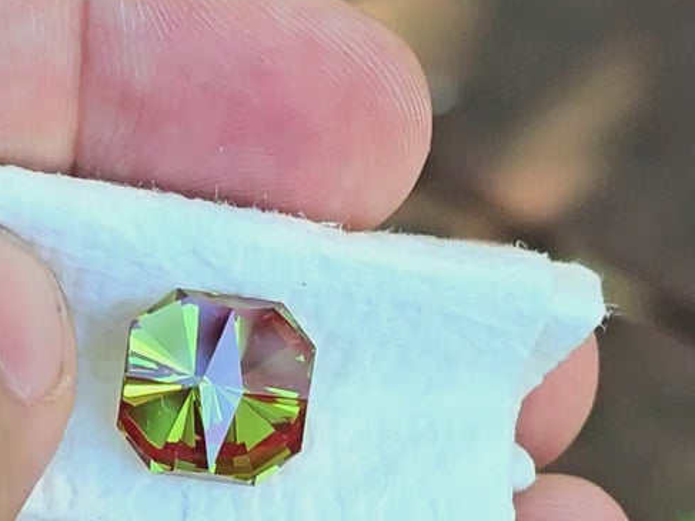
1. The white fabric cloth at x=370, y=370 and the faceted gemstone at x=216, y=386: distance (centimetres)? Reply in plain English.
Between the white fabric cloth at x=370, y=370 and the faceted gemstone at x=216, y=386, the distance is 1.5 cm.
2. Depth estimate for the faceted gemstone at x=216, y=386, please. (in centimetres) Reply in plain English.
The depth of the faceted gemstone at x=216, y=386 is 15.3 cm.
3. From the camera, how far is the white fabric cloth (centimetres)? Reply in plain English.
The scene depth at the white fabric cloth is 16.3 cm.
